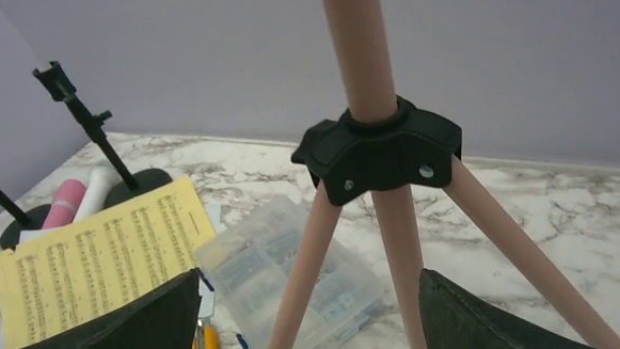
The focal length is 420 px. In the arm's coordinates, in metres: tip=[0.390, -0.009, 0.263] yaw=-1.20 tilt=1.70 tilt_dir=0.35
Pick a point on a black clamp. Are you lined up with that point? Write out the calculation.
Black clamp: at (359, 158)
Going straight down, the gripper lands: below the image
Gap right in the image ≈ 0.025 m
Gap up in the image ≈ 0.043 m
Image right, in the arm's axes = (cos(yaw), sin(yaw)) = (cos(-1.20), sin(-1.20)) = (0.362, -0.932)
Image up, in the arm's axes = (-sin(yaw), cos(yaw)) = (0.932, 0.362)
Move = gap right · image right + gap up · image up = 0.025 · (0.362, -0.932) + 0.043 · (0.932, 0.362) = (0.049, -0.008) m
Goal = tip + move = (0.390, -0.009) + (0.049, -0.008) = (0.439, -0.017) m
Length of the move = √(0.049² + (-0.008)²) = 0.050 m
Lined up (within 0.02 m)? 0.050 ≥ 0.02, so no
